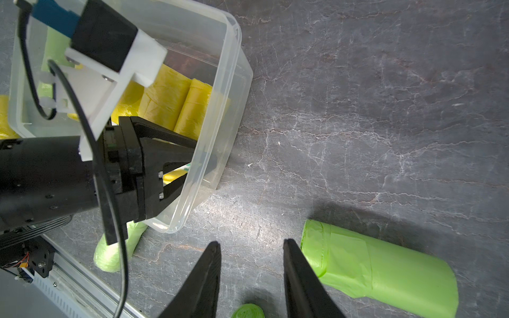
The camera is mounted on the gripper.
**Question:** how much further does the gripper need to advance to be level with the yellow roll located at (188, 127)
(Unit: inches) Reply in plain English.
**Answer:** Approximately 6.0 inches.

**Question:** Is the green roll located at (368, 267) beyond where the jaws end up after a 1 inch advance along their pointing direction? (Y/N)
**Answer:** Y

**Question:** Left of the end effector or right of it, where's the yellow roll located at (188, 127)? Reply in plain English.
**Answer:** For the yellow roll located at (188, 127), it's left.

